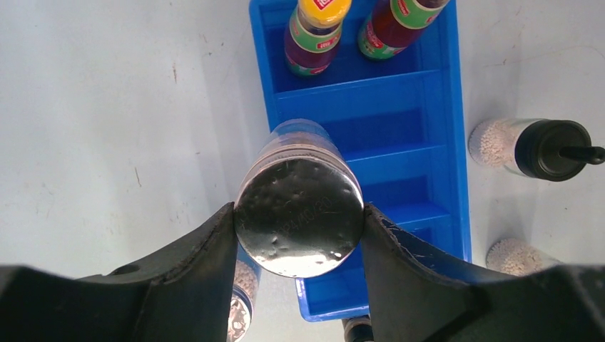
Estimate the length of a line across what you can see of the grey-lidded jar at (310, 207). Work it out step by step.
True size ≈ 5.5 cm
Edges: (249, 171), (360, 237)
Size in the image = √((360 - 249)² + (237 - 171)²) = 129 px
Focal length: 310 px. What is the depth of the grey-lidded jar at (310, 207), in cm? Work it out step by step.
Distance = focal length · true size / size in the image = 310 · 5.5 / 129 = 13.2 cm
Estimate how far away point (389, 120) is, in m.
0.390
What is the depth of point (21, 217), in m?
0.393
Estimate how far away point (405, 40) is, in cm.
27.6
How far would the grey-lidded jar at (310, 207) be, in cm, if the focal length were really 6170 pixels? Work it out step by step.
Distance = focal length · true size / size in the image = 6170 · 5.5 / 129 = 263.1 cm
